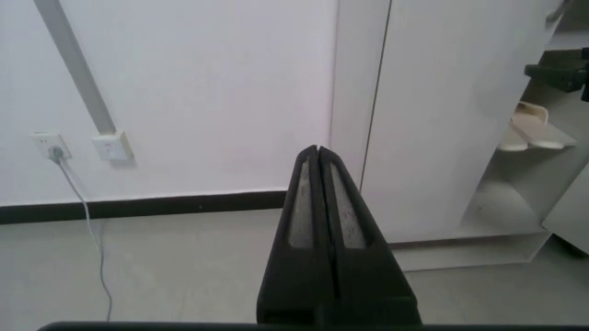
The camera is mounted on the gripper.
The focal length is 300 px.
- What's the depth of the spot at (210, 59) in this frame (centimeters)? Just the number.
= 57.5
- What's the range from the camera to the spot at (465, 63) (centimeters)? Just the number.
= 37.9
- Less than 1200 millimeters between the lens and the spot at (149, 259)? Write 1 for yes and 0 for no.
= 1
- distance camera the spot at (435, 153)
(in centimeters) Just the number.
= 46.5
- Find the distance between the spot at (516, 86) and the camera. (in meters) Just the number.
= 0.406
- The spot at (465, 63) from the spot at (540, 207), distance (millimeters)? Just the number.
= 443
